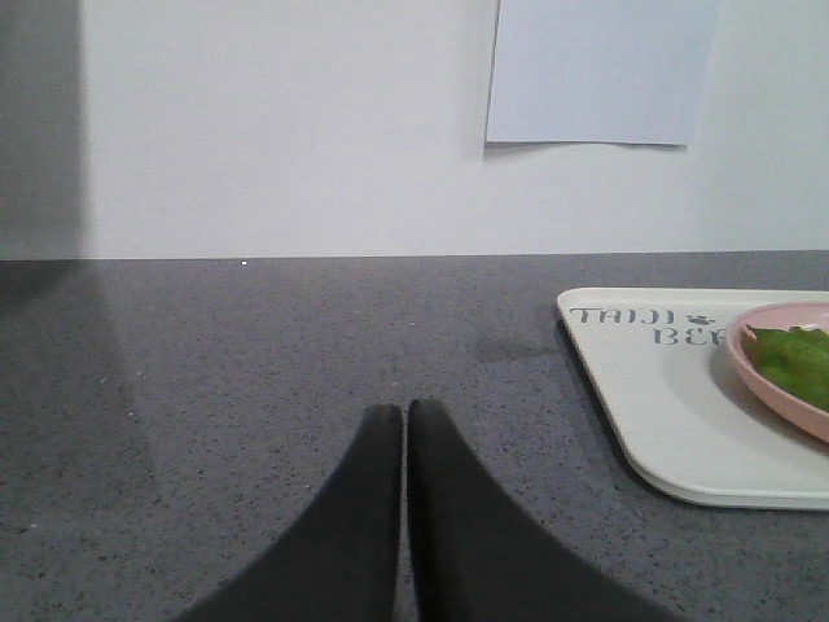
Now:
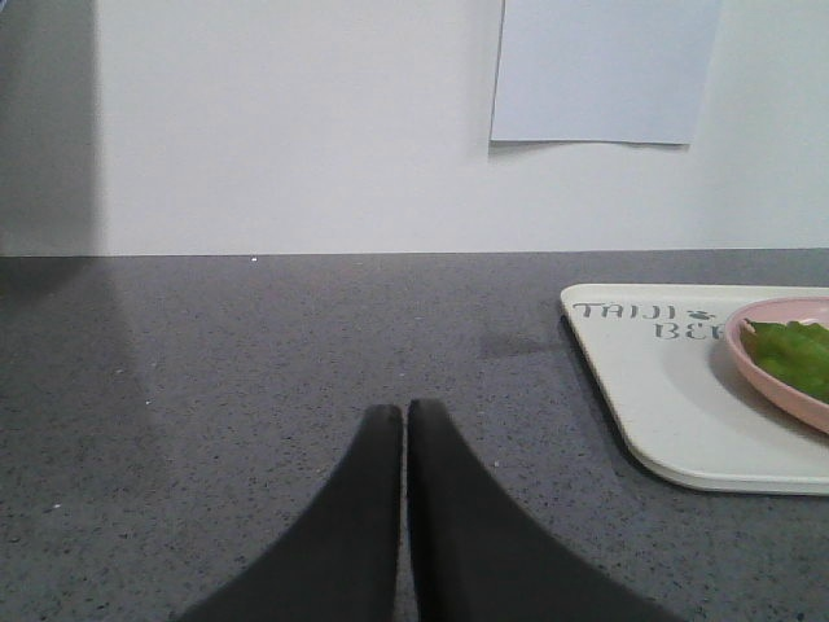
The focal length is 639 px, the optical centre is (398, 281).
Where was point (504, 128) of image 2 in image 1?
[500, 129]
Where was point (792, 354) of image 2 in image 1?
[795, 361]
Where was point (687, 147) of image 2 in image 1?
[684, 148]
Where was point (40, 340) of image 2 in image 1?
[22, 348]
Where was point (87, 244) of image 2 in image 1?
[74, 247]
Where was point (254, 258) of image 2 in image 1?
[244, 262]
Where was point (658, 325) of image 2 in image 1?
[657, 331]
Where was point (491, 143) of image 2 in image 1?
[487, 144]
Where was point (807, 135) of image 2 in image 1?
[807, 136]
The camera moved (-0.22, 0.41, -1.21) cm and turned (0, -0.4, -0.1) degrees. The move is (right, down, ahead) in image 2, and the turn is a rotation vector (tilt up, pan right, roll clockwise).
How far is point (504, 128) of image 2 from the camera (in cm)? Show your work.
Same point in image 1: (500, 129)
Lens distortion: small
Corrected for the turn = (500, 129) rotated by (0, 0.4, 0.1) degrees = (505, 129)
Shift in x = 505 − 504 = 1 px, too small to triangulate
Estimated depth ≈ 65.1 cm
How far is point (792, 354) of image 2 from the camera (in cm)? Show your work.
Same point in image 1: (795, 361)
Lens distortion: small
Corrected for the turn = (795, 361) rotated by (0, 0.4, 0.1) degrees = (801, 362)
Shift in x = 801 − 792 = 9 px, too small to triangulate
Estimated depth ≈ 40.5 cm
